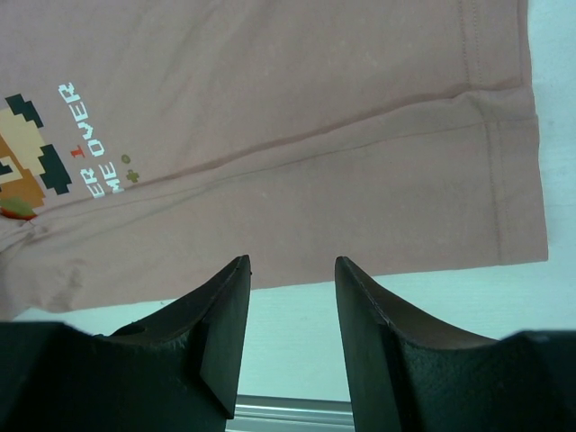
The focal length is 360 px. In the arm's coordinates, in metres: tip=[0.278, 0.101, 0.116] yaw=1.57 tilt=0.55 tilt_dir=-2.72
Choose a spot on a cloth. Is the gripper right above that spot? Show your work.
Cloth: at (183, 135)
Going straight down, the gripper lands at: (330, 192)
Gap right in the picture ~ -0.107 m
Gap up in the picture ~ 0.036 m
Picture right, in the arm's axes = (cos(yaw), sin(yaw)) = (cos(1.57), sin(1.57)) = (0.001, 1.000)
Picture up, in the arm's axes = (-sin(yaw), cos(yaw)) = (-1.000, 0.001)
Move = gap right * picture right + gap up * picture up = -0.107 * (0.001, 1.000) + 0.036 * (-1.000, 0.001) = (-0.036, -0.107) m
Target = tip + move = (0.278, 0.101) + (-0.036, -0.107) = (0.242, -0.006) m
Distance to move = sqrt((-0.036)**2 + (-0.107)**2) = 0.113 m
Lined up (within 0.02 m)? 0.113 >= 0.02, so no
